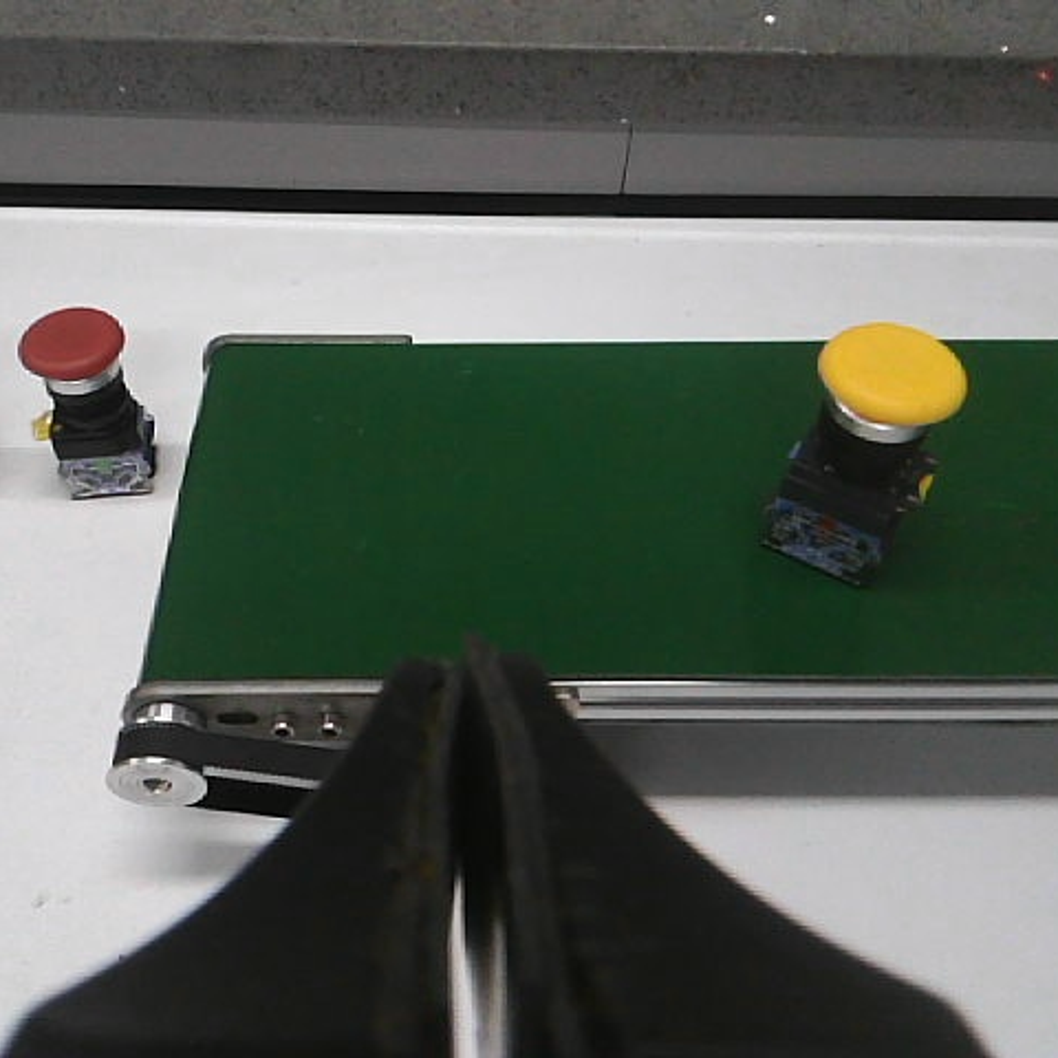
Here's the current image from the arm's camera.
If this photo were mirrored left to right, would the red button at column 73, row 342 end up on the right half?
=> Yes
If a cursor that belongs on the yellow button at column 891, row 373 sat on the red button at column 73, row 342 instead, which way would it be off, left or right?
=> Left
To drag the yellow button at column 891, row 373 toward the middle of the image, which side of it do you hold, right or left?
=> Left
